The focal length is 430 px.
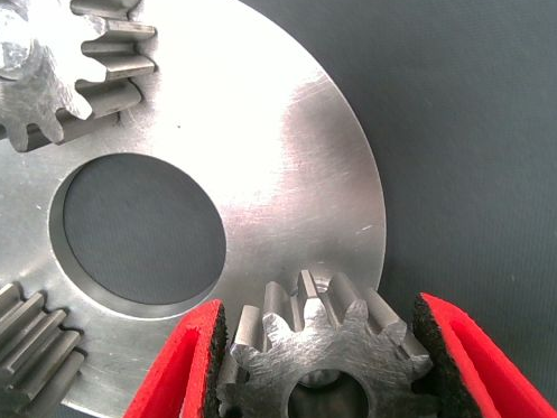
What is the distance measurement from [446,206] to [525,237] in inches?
1.00

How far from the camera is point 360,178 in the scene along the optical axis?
0.116 m

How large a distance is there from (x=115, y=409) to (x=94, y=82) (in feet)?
0.352

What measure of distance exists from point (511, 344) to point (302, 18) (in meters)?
0.117

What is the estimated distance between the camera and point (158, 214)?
0.126 m

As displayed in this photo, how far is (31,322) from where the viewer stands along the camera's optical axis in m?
0.125

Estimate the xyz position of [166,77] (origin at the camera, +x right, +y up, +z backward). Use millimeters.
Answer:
(-28, 33, -107)

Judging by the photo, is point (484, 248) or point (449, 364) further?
point (484, 248)

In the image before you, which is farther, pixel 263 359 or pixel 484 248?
pixel 484 248

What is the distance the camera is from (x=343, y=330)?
0.254 feet

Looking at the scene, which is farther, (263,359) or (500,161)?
(500,161)

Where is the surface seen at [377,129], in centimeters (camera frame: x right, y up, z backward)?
(2.6, 2.1, -11.5)

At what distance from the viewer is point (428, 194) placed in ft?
0.395

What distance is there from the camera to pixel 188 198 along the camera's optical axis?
0.123 metres

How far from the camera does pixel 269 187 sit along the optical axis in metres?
0.116

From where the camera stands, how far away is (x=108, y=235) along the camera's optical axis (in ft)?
0.421

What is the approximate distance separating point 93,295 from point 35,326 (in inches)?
0.69

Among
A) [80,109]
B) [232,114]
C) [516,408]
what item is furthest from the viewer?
[232,114]

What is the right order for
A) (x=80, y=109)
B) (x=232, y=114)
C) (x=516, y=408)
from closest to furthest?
(x=516, y=408), (x=80, y=109), (x=232, y=114)

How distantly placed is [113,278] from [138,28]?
7.4cm

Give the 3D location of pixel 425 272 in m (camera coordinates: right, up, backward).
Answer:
(0.044, -0.019, -0.129)

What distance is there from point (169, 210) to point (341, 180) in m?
0.050

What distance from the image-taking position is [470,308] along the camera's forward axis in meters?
0.132
